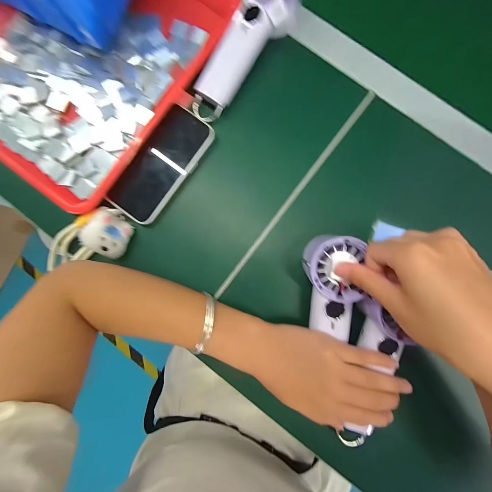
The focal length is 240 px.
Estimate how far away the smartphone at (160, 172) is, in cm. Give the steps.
Edges: (197, 117), (124, 214)
True size across the view ≈ 15.1 cm
Apparent size = √((197 − 124)² + (214 − 117)²) = 121 px
Distance from the camera = focal length × true size / apparent size = 240 × 15.1 / 121 = 30.0 cm
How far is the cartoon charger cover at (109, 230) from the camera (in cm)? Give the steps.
Edges: (80, 229), (126, 249)
True size across the view ≈ 5.9 cm
Apparent size = √((126 − 80)² + (249 − 229)²) = 50 px
Distance from the camera = focal length × true size / apparent size = 240 × 5.9 / 50 = 28.3 cm
